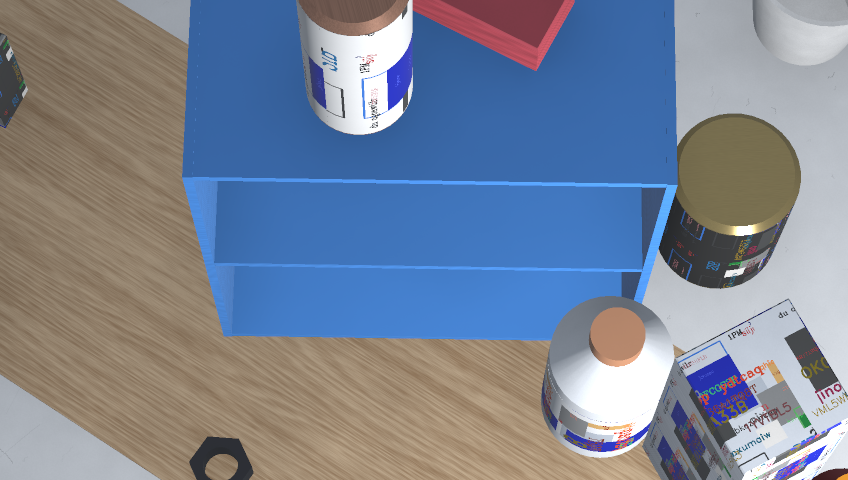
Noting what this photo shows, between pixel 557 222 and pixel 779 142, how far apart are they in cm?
14.7

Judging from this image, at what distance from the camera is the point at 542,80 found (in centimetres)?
123.9

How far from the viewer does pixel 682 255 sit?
4.814ft

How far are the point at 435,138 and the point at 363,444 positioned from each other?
0.299 meters

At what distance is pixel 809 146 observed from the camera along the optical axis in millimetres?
1532

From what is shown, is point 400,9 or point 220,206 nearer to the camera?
point 400,9

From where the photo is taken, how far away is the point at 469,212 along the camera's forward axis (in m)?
1.364

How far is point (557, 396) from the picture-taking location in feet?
4.585

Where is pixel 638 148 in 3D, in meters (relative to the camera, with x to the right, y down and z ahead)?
(0.106, -0.045, 1.228)

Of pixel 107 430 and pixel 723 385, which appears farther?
pixel 107 430

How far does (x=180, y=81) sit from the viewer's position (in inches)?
60.73

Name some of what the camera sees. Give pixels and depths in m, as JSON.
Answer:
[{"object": "bottle", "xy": [605, 375], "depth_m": 1.359}, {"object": "can", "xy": [729, 200], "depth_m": 1.404}]

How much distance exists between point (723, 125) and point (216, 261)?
301mm

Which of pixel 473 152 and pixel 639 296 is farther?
pixel 639 296

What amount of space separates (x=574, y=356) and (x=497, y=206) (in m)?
0.093

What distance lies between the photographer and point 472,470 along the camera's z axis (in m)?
1.466

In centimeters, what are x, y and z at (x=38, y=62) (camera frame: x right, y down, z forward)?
(-24.0, -11.1, 154.6)

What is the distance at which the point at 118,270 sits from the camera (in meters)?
1.504
